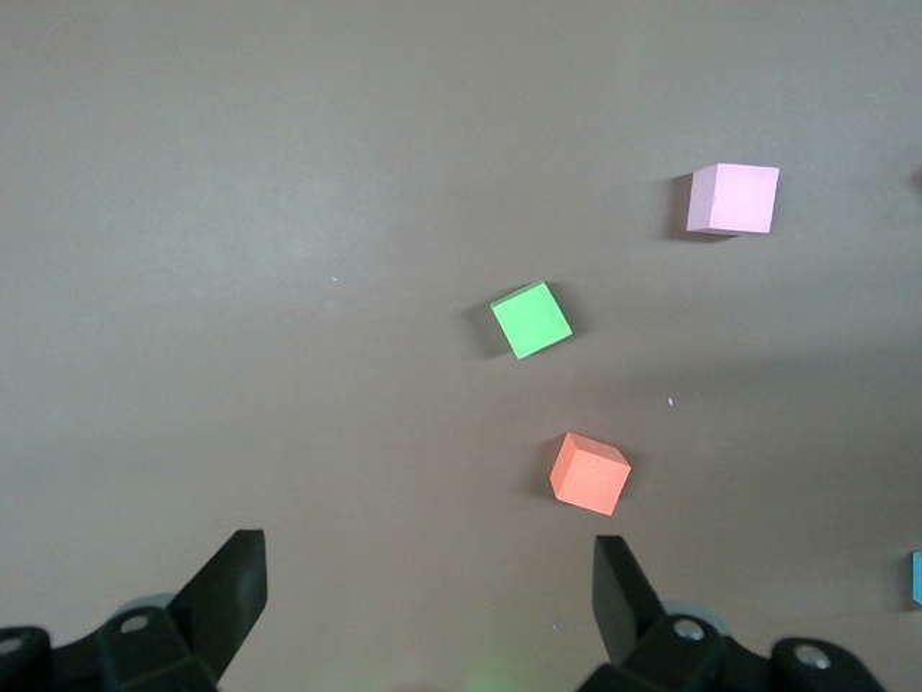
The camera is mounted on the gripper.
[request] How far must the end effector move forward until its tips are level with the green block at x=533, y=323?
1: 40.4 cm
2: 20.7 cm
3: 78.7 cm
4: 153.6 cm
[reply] 1
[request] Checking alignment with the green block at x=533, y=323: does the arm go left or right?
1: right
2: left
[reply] 1
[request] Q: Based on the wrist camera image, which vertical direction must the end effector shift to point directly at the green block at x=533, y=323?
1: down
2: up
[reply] 2
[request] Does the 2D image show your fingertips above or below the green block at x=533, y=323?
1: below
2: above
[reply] 1
